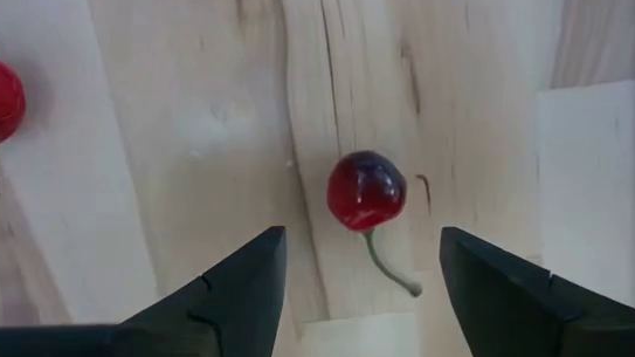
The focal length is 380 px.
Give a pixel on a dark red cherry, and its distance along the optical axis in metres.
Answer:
(365,191), 0.106 metres

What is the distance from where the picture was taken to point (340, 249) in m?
0.128

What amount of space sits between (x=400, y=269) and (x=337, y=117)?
0.181ft

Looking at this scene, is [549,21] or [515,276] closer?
[515,276]

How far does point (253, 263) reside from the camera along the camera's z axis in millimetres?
80

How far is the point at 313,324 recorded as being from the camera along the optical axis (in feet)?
0.438

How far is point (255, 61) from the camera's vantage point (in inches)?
4.63

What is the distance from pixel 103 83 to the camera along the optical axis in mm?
121

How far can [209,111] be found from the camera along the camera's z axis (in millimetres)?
121

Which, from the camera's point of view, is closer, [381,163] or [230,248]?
[381,163]

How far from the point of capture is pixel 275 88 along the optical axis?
4.68 inches

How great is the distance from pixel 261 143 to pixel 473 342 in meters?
0.081

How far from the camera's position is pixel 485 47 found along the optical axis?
0.113 m

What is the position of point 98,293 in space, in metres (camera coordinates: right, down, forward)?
(-0.075, 0.040, 0.135)

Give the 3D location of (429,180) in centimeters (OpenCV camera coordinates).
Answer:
(3.6, 0.1, 12.2)

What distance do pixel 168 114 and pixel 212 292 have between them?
0.073m

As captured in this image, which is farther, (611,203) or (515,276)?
(611,203)

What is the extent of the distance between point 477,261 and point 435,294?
5.0cm
